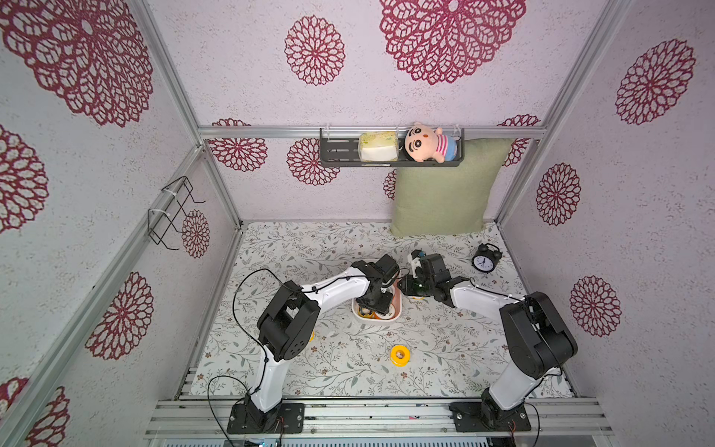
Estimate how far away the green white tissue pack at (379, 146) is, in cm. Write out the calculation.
True size ≈ 13.1 cm
Opposite edges: (359, 146), (399, 146)
Size in pixels = 399 - 359 = 40 px
Focal length ≈ 280 px
Depth = focal length * true size / size in pixels = 280 * 13.1 / 40 = 91.7 cm
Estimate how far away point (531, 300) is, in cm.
52.9
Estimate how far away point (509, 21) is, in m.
0.743
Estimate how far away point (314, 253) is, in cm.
112.9
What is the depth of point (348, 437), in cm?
73.5
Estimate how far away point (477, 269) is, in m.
1.067
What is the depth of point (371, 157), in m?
0.921
